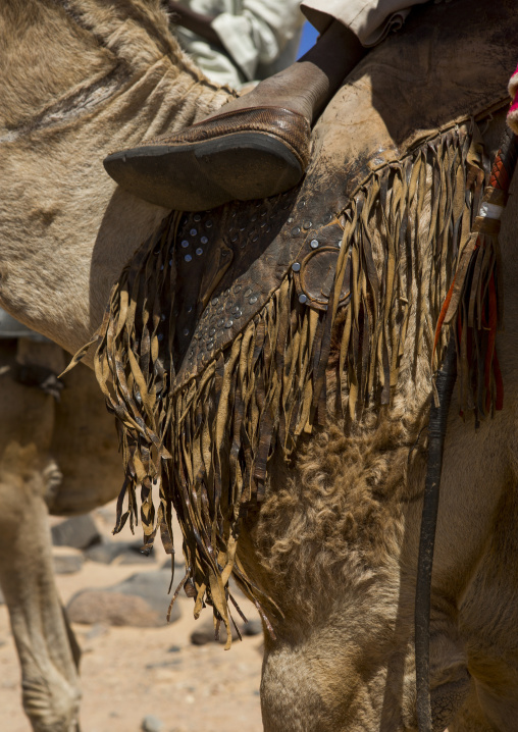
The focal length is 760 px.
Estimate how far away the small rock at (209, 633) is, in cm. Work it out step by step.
Edges: (189, 636), (236, 632)
Actual span ≈ 29.0 cm
Span in the image = sqrt((236 - 189)^2 + (636 - 632)^2) = 47 px
Distance from the camera = focal length * actual span / span in the image = 760 * 29.0 / 47 = 468.9 cm
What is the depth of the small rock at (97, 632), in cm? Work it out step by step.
Edges: (84, 636), (109, 626)
Actual span ≈ 17.7 cm
Span in the image = sqrt((109 - 84)^2 + (636 - 626)^2) = 27 px
Distance from the camera = focal length * actual span / span in the image = 760 * 17.7 / 27 = 498.2 cm
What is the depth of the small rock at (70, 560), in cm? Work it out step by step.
Edges: (52, 559), (85, 559)
Actual span ≈ 27.4 cm
Span in the image = 85 - 52 = 33 px
Distance from the camera = focal length * actual span / span in the image = 760 * 27.4 / 33 = 631.0 cm
